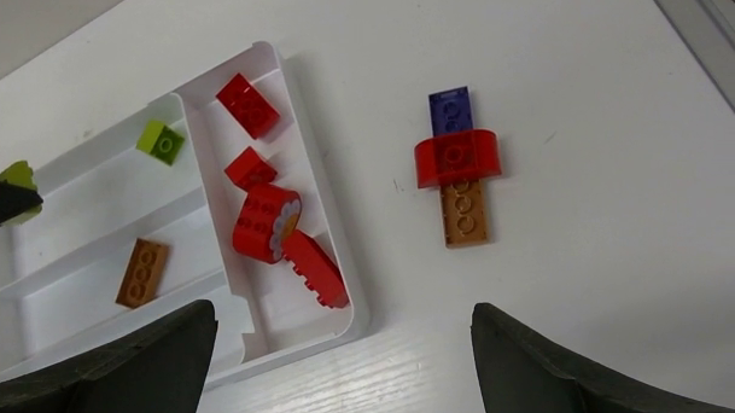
With a left-right mirroring error, which side of the gripper would the blue brick near <449, 108> show up on in the camera image, left or right?
Left
Suppose a robot must pull the lime green brick near <159, 141>, not push it, so it lines up with the image centre. Which side of the lime green brick near <159, 141> should the gripper hold, left or right?
Right
If the blue brick near <449, 108> were nudged slightly rightward in the image, would it get farther sideways from the lime green brick near <159, 141>?
Yes
